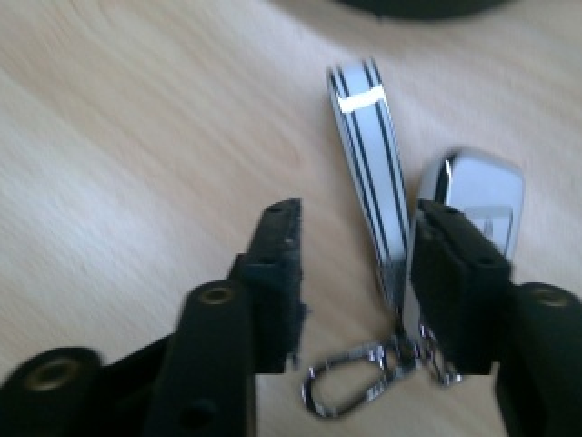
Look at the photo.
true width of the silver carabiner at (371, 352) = 2 centimeters
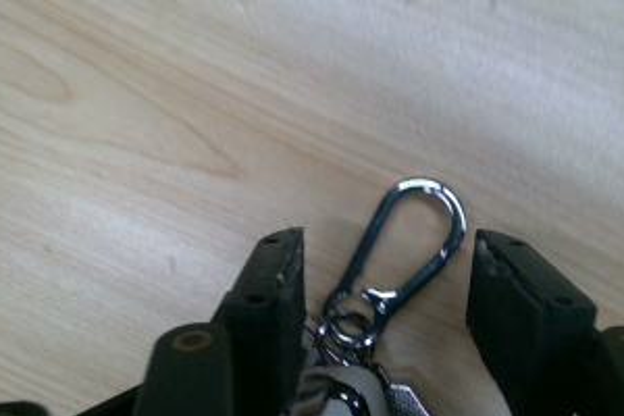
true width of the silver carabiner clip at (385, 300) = 2 centimeters
